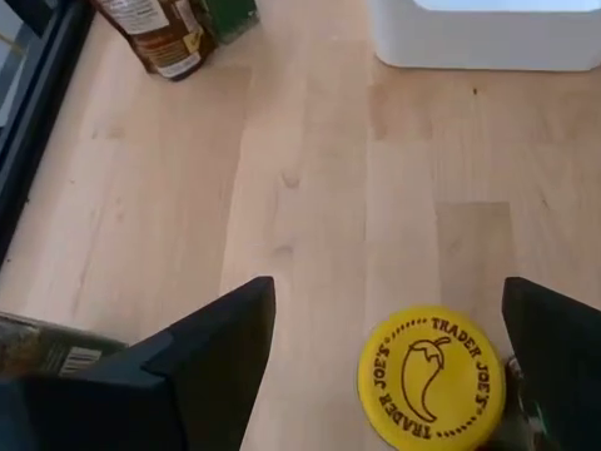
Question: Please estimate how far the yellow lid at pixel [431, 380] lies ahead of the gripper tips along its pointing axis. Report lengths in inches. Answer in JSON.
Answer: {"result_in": 0.4}

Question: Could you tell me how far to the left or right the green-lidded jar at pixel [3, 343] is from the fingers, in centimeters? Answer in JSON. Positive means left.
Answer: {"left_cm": 15.3}

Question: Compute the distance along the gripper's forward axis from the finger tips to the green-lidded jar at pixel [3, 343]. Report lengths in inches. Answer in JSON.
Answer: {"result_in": 1.6}

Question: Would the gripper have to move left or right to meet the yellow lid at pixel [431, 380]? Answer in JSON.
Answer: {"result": "right"}

